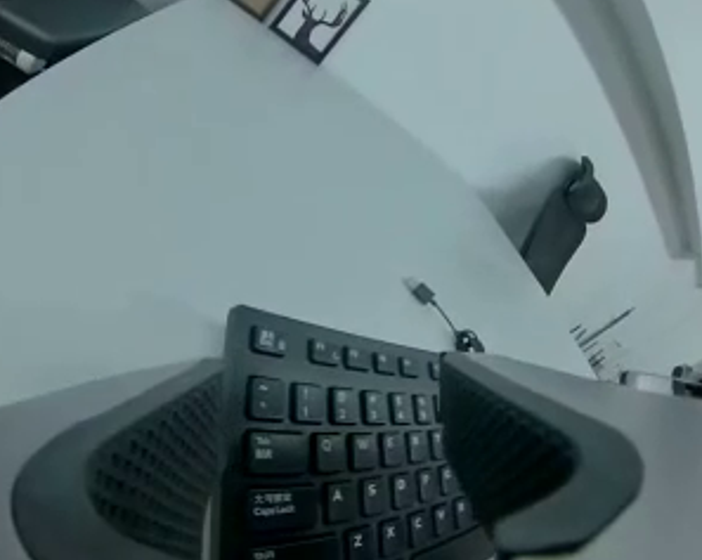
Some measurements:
distant one of pixel [556, 400], pixel [651, 24]: pixel [651, 24]
deeper object, pixel [112, 154] vs pixel [218, 79]: pixel [218, 79]
pixel [187, 199] z-depth (meters): 0.210
camera-nearest of pixel [431, 457] and pixel [644, 50]: pixel [431, 457]
est. distance pixel [556, 400] to pixel [187, 199] (meters): 0.216
straight-line distance pixel [651, 24] to pixel [431, 457] (meters): 1.155
